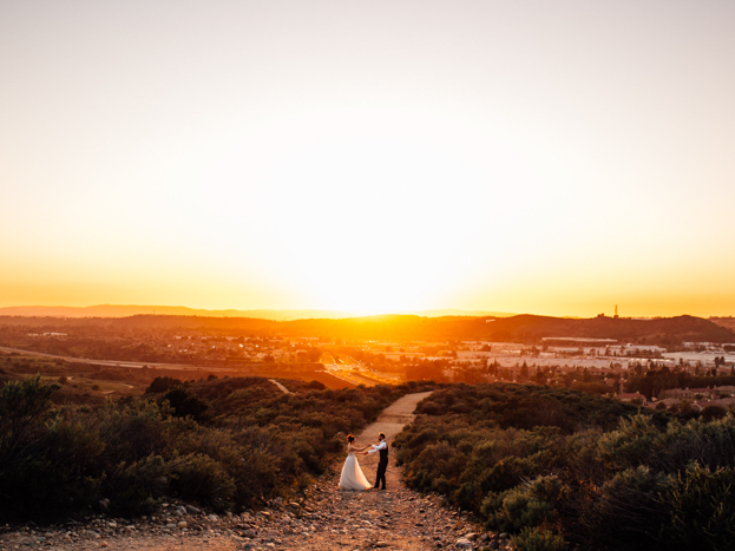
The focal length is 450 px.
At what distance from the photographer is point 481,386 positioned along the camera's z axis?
41.4 m

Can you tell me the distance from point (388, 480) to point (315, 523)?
596cm

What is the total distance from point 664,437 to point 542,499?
215cm

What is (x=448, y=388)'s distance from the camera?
41.1 m

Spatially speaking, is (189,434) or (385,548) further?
(189,434)

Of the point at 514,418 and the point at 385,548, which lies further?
the point at 514,418

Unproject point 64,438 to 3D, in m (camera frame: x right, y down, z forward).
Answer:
(-4.61, 2.49, 6.84)

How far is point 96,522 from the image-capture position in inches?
243

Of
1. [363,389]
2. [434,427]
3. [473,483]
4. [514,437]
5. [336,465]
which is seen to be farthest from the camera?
[363,389]

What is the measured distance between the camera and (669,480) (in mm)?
5541

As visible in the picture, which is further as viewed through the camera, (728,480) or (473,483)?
(473,483)

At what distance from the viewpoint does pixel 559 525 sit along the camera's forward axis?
20.5 ft

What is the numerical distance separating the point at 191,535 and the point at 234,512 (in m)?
1.60

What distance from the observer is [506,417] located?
74.8 feet

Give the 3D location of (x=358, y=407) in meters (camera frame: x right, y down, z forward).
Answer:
(-0.61, 8.71, 29.51)

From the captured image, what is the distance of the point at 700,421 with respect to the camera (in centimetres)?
741

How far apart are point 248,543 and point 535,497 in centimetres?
446

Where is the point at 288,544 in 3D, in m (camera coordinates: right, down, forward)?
(-1.24, 4.23, 7.06)

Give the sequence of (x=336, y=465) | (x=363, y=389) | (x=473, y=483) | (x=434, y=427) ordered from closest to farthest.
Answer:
(x=473, y=483)
(x=336, y=465)
(x=434, y=427)
(x=363, y=389)

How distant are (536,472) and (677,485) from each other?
3.79 metres

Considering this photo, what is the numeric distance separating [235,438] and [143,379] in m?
65.9

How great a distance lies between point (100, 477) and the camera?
267 inches

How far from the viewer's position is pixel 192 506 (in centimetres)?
749
